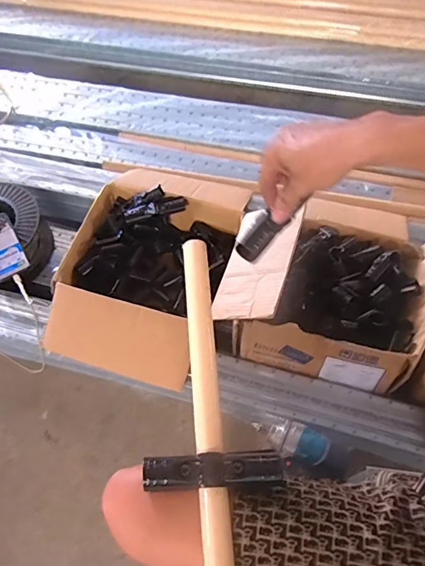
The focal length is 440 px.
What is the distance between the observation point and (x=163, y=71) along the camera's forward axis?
1470 millimetres

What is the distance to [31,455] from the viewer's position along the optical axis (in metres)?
0.845

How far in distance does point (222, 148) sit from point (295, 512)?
1.010m

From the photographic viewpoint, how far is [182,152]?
3.994 ft

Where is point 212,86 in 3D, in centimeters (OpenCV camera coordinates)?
(-0.3, -62.4, 149.9)

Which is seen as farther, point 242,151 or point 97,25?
point 97,25

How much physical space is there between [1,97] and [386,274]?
1.207 m

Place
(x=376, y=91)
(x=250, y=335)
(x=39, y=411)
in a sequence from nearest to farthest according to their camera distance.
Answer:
(x=250, y=335) < (x=39, y=411) < (x=376, y=91)

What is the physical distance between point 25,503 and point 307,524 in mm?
651

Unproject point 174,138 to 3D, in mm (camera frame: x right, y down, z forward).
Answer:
(-106, -387, 1250)

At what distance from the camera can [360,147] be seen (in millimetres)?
418

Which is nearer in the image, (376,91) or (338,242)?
(338,242)

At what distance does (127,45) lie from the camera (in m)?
1.446

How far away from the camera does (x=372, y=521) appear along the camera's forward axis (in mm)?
396

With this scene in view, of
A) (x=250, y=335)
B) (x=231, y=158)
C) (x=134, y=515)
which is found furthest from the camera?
(x=231, y=158)

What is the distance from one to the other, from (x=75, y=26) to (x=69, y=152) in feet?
1.775

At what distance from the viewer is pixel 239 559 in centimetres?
38.1

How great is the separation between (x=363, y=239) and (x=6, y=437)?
0.834 m

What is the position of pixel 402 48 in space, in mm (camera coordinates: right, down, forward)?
(545, -669, 1395)

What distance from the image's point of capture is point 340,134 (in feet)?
1.411

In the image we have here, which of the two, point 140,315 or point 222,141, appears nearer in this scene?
point 140,315

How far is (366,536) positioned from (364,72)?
4.313 ft

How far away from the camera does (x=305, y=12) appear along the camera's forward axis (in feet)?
4.709
